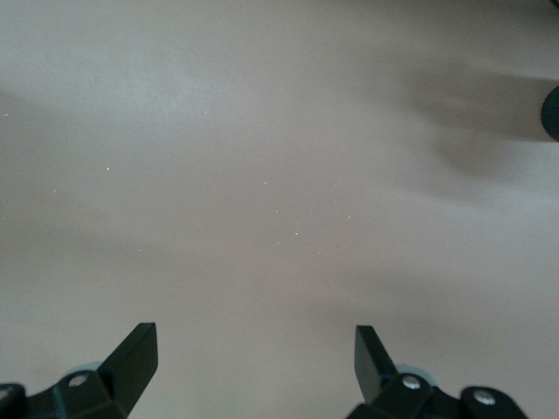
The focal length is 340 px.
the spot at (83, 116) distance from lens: 0.556 metres
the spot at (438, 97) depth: 0.537 metres
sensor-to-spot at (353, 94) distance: 0.540 metres
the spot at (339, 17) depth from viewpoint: 0.525 metres
